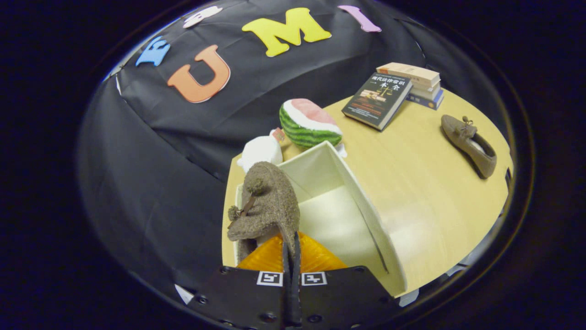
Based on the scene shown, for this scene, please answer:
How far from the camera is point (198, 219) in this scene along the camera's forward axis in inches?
26.16

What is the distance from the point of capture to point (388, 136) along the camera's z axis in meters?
0.38

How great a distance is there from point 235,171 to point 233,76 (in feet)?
1.78

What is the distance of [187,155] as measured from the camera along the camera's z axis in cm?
74.1

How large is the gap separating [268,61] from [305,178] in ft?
2.09

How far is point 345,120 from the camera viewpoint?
0.52 metres

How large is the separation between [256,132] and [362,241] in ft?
2.41

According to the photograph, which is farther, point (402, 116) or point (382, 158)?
point (402, 116)

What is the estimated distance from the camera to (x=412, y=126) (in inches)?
13.63

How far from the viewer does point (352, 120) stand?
50.2cm

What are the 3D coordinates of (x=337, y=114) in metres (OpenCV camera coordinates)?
(0.170, -0.257, 0.578)

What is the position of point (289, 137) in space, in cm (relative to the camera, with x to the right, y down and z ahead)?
(-2.6, -10.9, 46.0)

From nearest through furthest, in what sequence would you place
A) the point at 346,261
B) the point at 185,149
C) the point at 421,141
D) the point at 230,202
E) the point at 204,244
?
the point at 346,261
the point at 421,141
the point at 230,202
the point at 204,244
the point at 185,149

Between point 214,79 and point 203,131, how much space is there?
341 mm

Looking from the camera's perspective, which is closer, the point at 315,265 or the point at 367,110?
the point at 315,265

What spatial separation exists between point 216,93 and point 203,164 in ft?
1.69

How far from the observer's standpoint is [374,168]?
338 millimetres

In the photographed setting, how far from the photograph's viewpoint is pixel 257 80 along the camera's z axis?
22.10 inches

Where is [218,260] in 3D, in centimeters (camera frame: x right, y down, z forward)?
(-49.3, 66.6, 63.5)

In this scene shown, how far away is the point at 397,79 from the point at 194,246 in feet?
4.34

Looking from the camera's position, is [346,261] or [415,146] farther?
[415,146]

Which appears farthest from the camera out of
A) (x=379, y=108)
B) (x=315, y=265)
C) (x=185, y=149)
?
(x=185, y=149)

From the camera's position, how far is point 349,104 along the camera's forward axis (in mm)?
476
